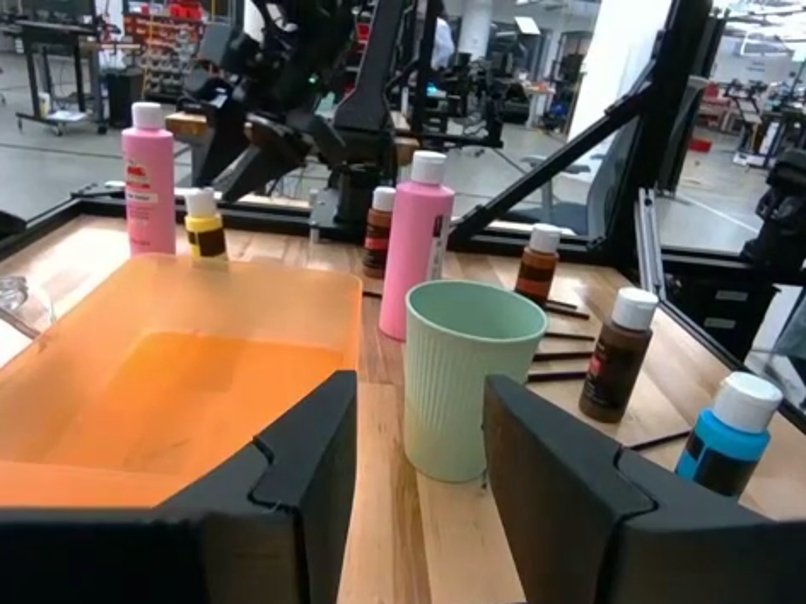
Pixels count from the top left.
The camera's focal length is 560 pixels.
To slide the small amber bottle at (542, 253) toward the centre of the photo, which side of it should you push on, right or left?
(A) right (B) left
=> (A)
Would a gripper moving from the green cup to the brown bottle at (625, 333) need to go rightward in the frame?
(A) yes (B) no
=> (A)
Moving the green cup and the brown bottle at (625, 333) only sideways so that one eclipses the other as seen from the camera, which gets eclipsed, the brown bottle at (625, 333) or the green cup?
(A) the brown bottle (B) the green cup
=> (A)
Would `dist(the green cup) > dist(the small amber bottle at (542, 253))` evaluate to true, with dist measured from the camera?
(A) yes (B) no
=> (B)
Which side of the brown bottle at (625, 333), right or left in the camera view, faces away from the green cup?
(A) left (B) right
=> (B)
